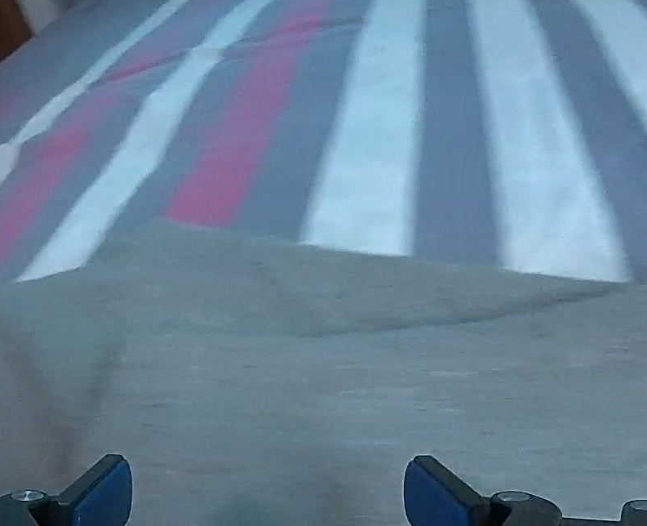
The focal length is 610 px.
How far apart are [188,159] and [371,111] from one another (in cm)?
13.0

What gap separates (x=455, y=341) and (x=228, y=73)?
0.398 metres

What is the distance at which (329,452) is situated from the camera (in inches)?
7.56

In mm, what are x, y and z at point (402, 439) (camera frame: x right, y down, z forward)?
(26, 56, 189)

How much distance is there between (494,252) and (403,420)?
0.098 meters

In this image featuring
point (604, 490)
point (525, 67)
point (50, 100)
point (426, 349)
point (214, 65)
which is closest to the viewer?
point (604, 490)

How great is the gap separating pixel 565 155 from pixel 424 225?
0.304 feet

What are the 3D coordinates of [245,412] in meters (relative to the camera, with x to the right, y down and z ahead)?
(-0.028, 0.053, 0.212)

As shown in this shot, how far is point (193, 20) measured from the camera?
772mm

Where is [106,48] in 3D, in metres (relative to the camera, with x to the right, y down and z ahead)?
(-0.309, -0.318, 0.817)

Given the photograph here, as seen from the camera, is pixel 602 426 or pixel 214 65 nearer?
pixel 602 426

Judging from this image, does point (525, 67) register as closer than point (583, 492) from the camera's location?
No

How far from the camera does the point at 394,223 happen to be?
0.295m

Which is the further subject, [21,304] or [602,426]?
[21,304]

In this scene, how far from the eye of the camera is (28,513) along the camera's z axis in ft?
0.265

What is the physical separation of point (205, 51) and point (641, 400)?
0.570m

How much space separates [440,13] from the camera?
1.734 ft

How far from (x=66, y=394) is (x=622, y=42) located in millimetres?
434

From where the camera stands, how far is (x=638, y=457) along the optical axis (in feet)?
0.532

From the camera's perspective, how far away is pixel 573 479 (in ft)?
0.535

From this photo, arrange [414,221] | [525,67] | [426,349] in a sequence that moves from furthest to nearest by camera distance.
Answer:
[525,67] → [414,221] → [426,349]

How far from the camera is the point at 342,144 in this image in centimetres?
37.2

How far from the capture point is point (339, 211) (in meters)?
0.314
